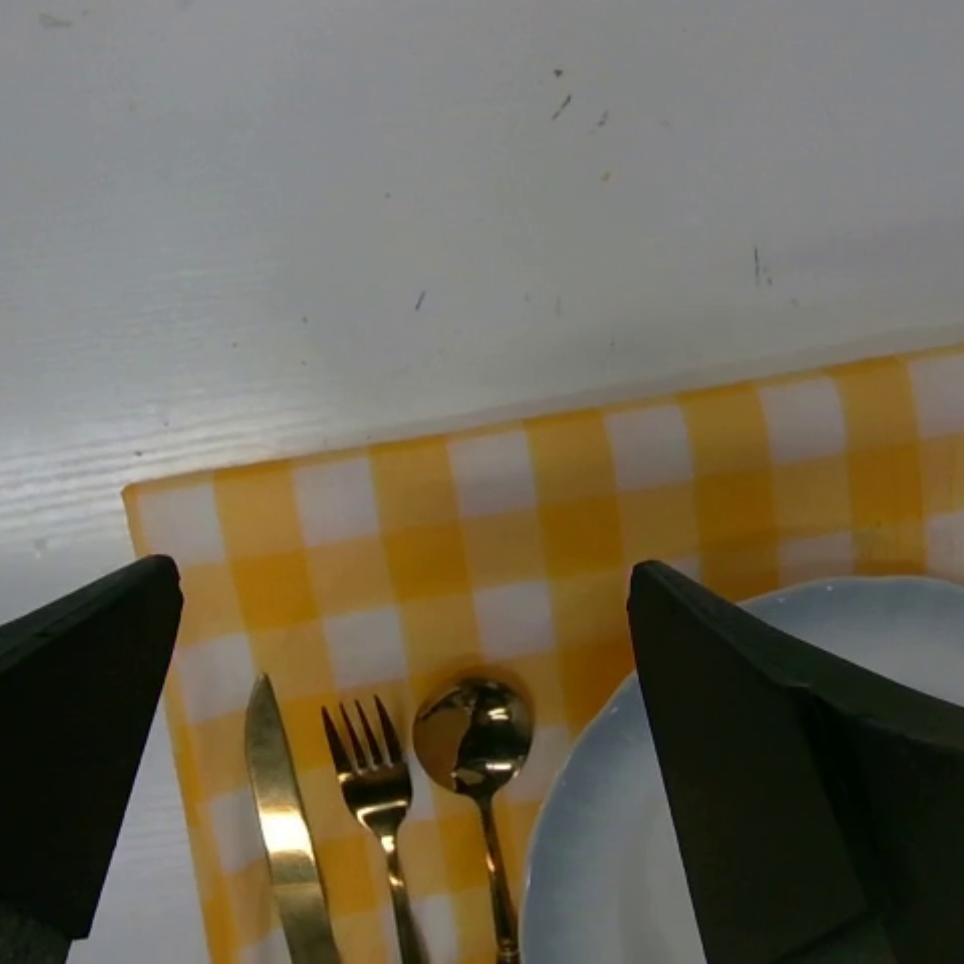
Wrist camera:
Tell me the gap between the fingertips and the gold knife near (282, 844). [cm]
16.4 centimetres

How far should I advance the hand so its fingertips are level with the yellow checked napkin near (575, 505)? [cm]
7.6 centimetres

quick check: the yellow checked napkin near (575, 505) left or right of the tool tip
right

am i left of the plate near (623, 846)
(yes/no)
yes

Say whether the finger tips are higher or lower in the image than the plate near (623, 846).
higher

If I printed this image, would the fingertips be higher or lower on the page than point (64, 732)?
higher

